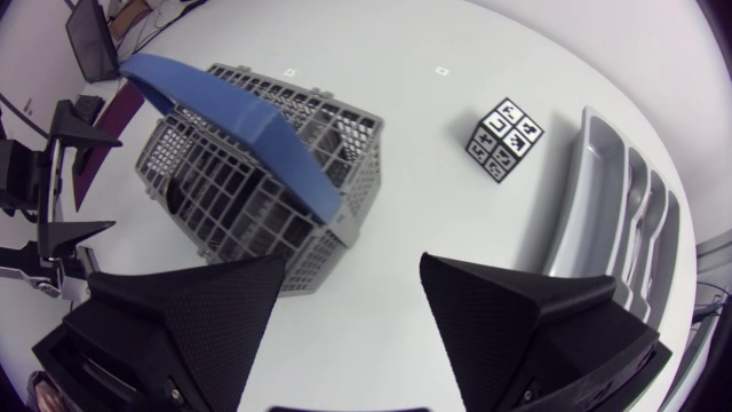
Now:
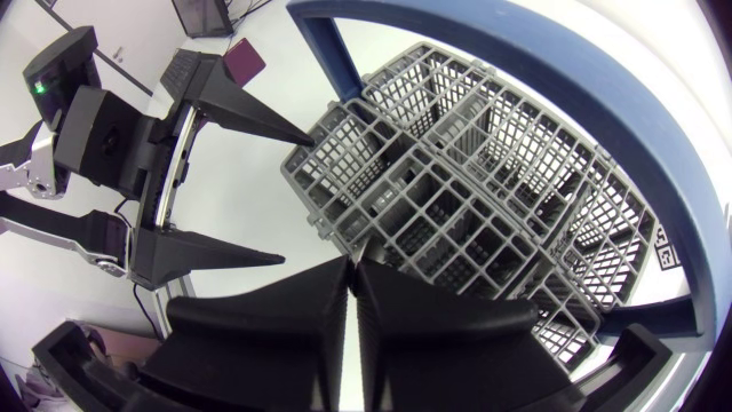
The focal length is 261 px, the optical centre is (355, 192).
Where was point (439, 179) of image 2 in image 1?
[202, 145]
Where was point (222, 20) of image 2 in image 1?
[112, 64]
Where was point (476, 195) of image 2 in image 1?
[220, 147]
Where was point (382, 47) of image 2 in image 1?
hidden
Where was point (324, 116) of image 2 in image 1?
[155, 129]
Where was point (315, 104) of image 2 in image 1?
hidden
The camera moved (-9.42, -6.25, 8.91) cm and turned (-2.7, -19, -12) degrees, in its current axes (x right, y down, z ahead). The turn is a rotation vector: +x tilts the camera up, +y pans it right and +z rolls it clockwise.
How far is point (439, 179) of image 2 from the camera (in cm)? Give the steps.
Match in image 1: (202, 145)
Lens distortion: too large to triangulate
Estimated depth ≈ 13.4 cm
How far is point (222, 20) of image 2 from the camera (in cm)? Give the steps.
Match in image 1: (112, 64)
Lens distortion: too large to triangulate
Estimated depth ≈ 56.7 cm
